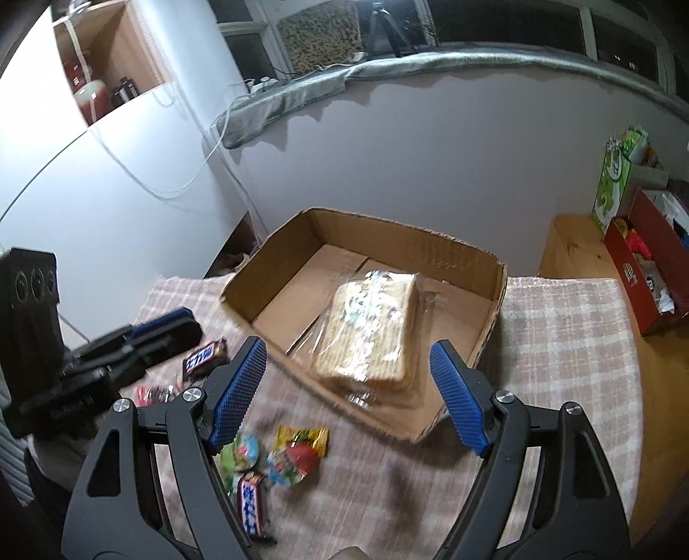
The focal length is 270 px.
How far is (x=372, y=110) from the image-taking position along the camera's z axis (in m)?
0.520

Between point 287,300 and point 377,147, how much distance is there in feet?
1.483

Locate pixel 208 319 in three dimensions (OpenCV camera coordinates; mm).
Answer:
(-205, 70, 354)

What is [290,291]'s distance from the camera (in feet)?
1.092

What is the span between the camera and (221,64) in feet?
2.063

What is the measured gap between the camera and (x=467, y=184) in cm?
59.7

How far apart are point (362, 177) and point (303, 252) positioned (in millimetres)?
391

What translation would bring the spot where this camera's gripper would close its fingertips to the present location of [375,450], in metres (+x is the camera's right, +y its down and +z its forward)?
(0.024, 0.114, 0.058)

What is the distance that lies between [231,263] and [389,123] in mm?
697

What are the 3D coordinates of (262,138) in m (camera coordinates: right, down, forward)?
(-0.226, -0.362, 0.629)

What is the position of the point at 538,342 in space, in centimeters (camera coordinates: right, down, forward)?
(18.2, 6.6, 19.6)

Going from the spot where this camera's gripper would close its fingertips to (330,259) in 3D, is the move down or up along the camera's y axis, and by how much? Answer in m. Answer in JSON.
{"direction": "up", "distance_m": 0.054}

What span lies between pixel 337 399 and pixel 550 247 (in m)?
0.782

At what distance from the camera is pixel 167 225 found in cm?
55.3

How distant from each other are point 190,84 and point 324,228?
0.678 meters

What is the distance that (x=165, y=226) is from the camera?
21.52 inches

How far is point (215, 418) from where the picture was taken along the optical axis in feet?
0.211

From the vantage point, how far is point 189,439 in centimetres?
5.2

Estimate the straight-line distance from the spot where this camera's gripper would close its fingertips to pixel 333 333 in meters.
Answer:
0.108

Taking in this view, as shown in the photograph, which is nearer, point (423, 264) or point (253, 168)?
point (423, 264)

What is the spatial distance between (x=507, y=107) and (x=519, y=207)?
28.3 cm

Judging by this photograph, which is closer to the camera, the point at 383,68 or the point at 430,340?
the point at 430,340

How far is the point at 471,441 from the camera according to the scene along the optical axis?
2.57 inches

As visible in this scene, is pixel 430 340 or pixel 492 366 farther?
pixel 430 340

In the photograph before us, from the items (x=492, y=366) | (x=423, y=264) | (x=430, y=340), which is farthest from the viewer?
(x=423, y=264)

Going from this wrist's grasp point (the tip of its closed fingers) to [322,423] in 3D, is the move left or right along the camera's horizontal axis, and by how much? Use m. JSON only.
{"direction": "left", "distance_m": 0.023}

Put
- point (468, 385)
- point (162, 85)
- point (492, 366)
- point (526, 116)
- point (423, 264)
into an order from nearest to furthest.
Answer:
point (468, 385)
point (492, 366)
point (423, 264)
point (526, 116)
point (162, 85)
